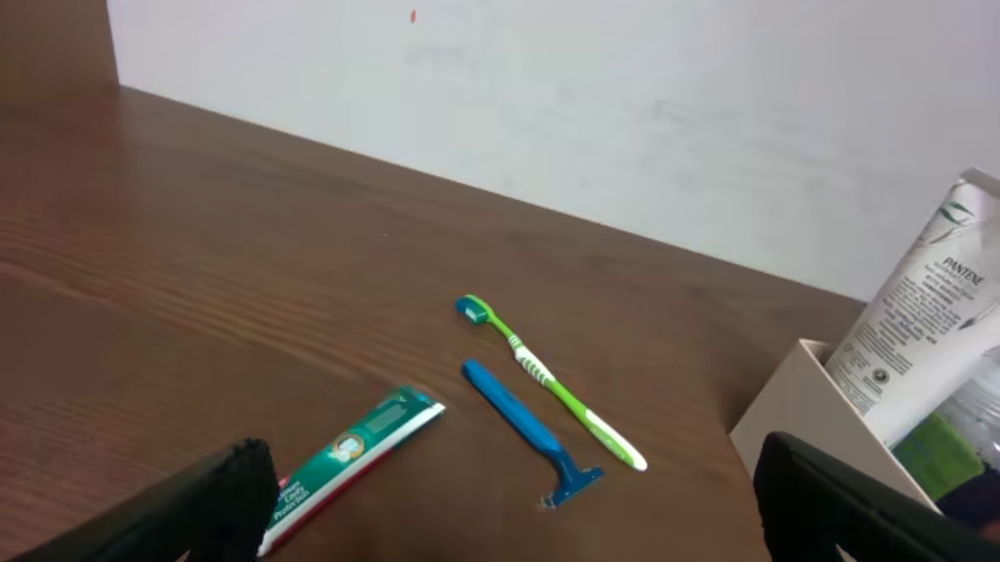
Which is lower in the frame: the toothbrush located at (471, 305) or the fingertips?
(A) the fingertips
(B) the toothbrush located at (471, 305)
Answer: (A) the fingertips
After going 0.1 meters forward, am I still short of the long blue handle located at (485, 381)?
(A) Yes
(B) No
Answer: (A) Yes
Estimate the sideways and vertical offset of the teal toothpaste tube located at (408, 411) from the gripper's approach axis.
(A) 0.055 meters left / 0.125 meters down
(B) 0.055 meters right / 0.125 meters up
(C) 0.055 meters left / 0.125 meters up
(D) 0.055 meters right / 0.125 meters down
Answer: (A) 0.055 meters left / 0.125 meters down
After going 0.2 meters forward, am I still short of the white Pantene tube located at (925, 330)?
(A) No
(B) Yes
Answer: (A) No
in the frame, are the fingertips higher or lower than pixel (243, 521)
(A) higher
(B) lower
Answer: (A) higher
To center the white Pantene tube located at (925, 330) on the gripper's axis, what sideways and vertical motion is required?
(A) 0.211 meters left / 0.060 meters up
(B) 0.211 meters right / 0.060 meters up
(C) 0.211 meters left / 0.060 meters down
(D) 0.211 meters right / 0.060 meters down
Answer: (D) 0.211 meters right / 0.060 meters down
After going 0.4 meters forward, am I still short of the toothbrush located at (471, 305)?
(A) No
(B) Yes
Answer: (A) No
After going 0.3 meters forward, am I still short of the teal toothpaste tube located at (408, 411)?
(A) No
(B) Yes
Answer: (A) No
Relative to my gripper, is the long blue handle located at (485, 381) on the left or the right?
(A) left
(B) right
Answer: (A) left
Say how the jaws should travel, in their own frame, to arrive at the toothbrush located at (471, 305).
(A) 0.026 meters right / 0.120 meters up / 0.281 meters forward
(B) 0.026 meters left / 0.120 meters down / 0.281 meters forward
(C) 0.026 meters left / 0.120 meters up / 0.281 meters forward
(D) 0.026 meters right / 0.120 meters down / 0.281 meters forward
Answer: (B) 0.026 meters left / 0.120 meters down / 0.281 meters forward
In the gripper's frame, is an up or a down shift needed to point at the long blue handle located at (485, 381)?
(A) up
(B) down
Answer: (B) down
